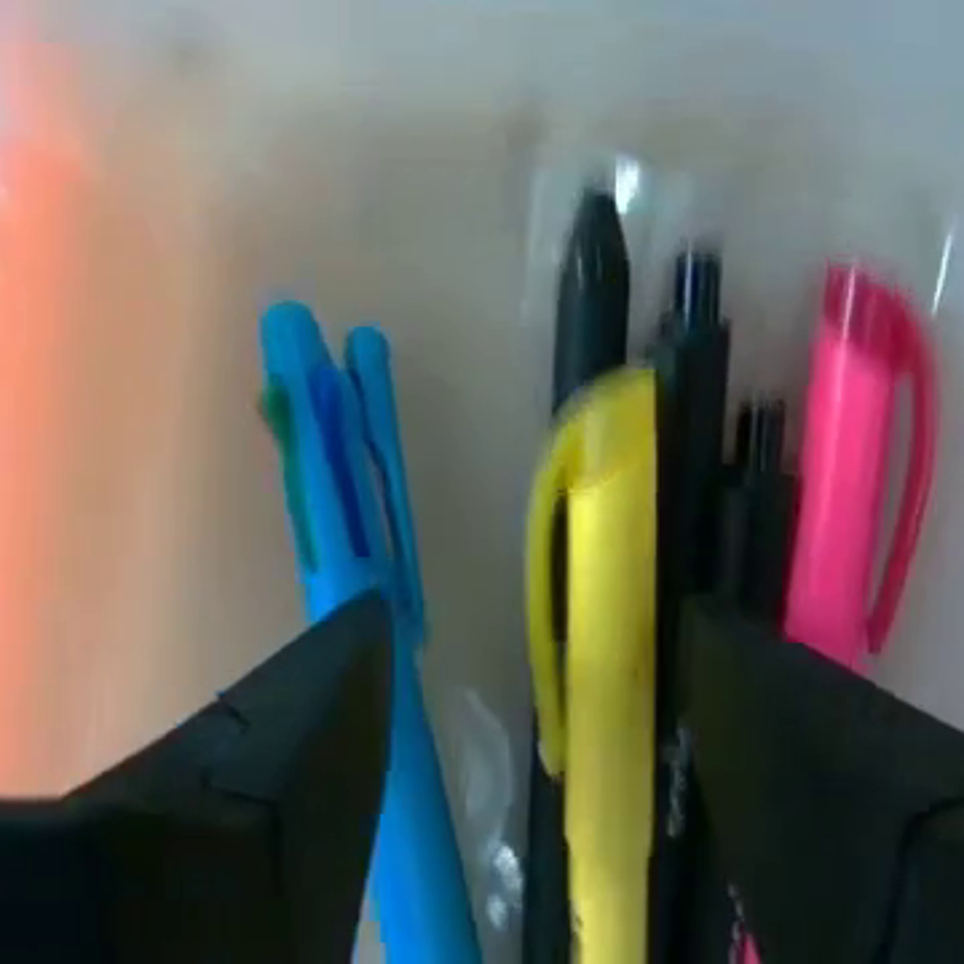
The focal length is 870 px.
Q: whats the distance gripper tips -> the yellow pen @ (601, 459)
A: around 2.5 centimetres
